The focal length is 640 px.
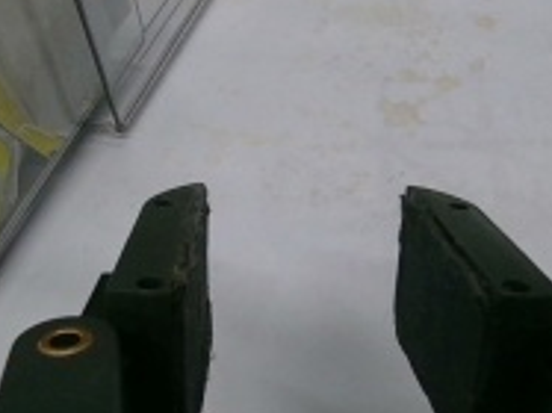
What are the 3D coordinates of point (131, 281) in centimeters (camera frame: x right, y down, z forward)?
(-1.7, 0.9, 7.6)

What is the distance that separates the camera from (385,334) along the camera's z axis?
0.136 metres

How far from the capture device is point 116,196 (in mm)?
166

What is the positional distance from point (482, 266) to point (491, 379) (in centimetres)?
1.3

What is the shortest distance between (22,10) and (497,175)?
119 millimetres

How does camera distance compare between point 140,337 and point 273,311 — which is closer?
point 140,337

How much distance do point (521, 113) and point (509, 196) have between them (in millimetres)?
30

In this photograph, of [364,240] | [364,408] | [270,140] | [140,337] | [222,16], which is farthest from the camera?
[222,16]

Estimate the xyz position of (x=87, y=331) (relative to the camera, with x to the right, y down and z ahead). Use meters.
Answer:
(-0.022, 0.014, 0.073)

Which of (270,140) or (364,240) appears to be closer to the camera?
(364,240)

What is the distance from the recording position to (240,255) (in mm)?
152

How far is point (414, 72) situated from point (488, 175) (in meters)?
0.043

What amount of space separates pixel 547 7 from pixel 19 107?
161 millimetres

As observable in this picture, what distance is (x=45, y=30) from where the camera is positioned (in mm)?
150

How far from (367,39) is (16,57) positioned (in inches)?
4.14

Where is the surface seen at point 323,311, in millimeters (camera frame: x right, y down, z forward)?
(10, 23, 141)

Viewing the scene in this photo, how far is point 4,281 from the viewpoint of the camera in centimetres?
15.1

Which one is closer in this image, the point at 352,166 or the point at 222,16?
the point at 352,166

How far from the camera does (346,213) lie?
0.158 metres

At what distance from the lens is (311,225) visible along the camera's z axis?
0.512 feet

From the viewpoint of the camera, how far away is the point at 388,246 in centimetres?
15.1

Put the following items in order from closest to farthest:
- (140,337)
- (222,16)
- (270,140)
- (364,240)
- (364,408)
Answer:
(140,337)
(364,408)
(364,240)
(270,140)
(222,16)

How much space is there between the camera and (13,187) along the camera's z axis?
0.150m
